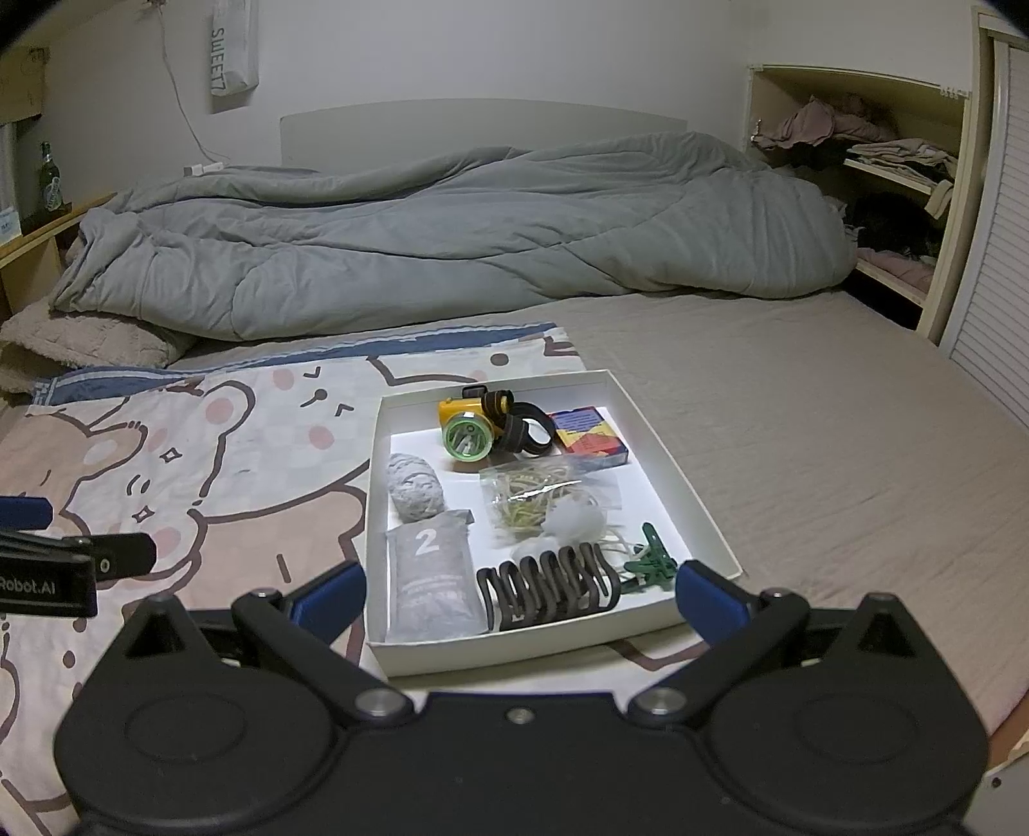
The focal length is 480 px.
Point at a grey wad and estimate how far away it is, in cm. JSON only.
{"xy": [415, 486], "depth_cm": 41.3}
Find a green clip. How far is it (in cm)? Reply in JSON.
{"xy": [650, 566], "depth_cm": 35.9}
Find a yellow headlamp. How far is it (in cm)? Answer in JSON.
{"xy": [467, 425], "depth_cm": 46.4}
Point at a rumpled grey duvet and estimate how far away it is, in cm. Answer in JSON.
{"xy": [451, 232], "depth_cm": 79.9}
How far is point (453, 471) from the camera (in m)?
0.487
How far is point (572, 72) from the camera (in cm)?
102.8
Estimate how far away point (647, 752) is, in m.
0.046
